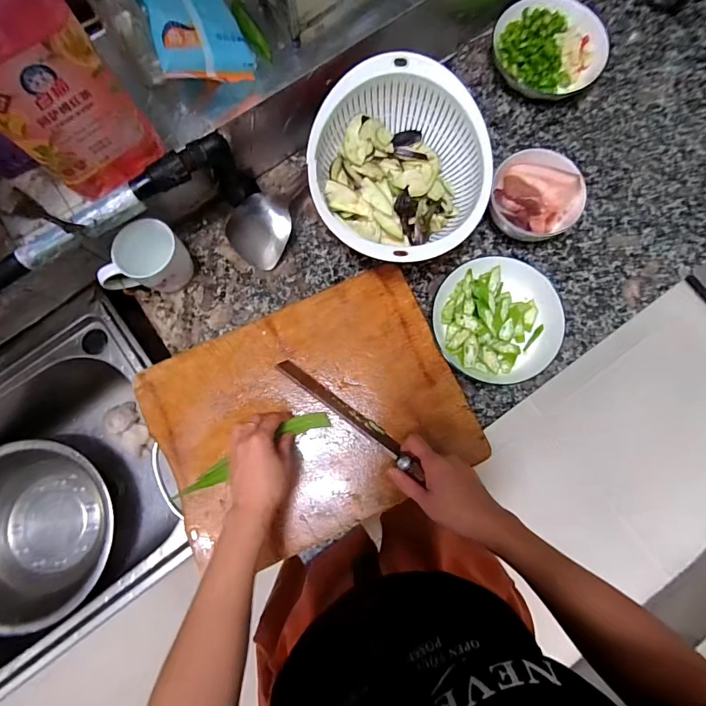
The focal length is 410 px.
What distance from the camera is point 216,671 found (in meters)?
0.336

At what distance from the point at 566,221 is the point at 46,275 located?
70.1 cm

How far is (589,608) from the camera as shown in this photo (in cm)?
34.0

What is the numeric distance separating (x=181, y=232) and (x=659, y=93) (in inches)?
29.98

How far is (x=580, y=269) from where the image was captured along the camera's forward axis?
578 mm

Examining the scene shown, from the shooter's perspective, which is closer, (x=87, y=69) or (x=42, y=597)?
(x=87, y=69)

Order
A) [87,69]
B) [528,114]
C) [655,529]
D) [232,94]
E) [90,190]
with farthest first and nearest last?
[655,529]
[528,114]
[232,94]
[90,190]
[87,69]

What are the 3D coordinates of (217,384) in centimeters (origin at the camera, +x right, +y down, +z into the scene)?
(-17.8, 4.2, 54.1)

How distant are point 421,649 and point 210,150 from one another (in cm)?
55.4

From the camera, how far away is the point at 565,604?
13.76 inches

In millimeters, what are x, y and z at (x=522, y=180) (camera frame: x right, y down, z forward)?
(228, -233, 546)

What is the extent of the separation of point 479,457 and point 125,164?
21.74 inches

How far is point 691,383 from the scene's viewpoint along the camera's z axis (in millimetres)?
1299

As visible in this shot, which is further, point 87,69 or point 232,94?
point 232,94

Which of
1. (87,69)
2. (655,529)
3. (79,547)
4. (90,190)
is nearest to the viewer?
(87,69)

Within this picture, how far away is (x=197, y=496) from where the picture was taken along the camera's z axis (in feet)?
1.695

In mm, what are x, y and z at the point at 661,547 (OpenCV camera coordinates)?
(896, 564, 1178)

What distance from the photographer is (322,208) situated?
1.633 feet

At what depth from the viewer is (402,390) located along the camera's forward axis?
1.787 feet

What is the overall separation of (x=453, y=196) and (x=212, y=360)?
0.398 meters

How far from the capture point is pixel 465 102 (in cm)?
51.8

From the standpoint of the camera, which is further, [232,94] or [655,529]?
[655,529]

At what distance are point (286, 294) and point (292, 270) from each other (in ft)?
0.122
